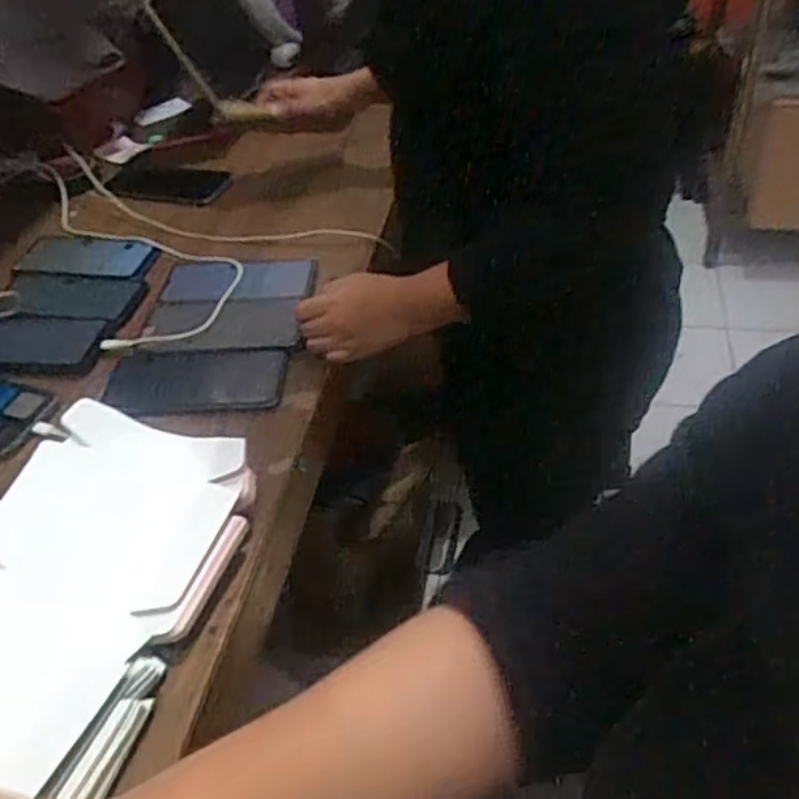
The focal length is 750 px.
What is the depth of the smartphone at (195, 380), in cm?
70.6
